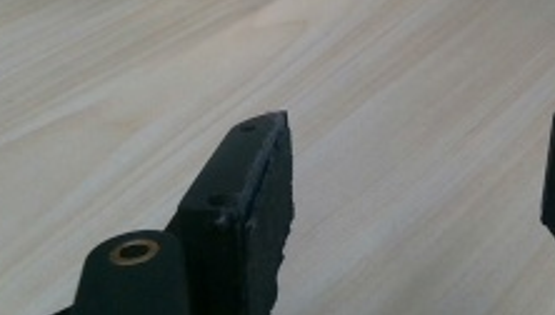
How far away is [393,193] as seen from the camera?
0.608 ft

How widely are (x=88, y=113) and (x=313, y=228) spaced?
9.6cm

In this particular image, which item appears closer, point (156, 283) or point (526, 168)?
point (156, 283)

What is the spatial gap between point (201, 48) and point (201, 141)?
0.150ft

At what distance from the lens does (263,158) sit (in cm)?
8.8

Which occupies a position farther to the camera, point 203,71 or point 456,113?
point 203,71

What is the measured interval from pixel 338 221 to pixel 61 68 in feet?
0.416

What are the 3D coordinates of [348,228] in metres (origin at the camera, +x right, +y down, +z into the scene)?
(0.024, 0.024, 0.181)

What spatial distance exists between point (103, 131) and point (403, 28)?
0.126 metres

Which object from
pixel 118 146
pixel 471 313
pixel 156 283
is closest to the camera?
pixel 156 283

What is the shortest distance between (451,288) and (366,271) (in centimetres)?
2.7

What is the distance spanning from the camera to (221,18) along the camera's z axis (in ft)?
0.777

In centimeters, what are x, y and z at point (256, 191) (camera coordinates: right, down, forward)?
(-0.3, 0.5, 8.1)

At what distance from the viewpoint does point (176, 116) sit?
0.692ft

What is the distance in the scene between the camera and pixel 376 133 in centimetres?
19.9

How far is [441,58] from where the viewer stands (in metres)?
0.216

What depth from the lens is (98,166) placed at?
202 millimetres

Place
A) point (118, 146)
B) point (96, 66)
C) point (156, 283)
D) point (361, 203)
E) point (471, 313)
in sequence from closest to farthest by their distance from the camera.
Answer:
point (156, 283) → point (471, 313) → point (361, 203) → point (118, 146) → point (96, 66)

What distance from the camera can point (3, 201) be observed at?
19.8 centimetres

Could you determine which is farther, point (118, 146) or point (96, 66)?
point (96, 66)

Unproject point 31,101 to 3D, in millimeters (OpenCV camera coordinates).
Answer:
(-90, -22, 220)

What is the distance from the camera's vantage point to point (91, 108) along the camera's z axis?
0.216 meters

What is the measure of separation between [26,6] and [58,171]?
0.089 metres
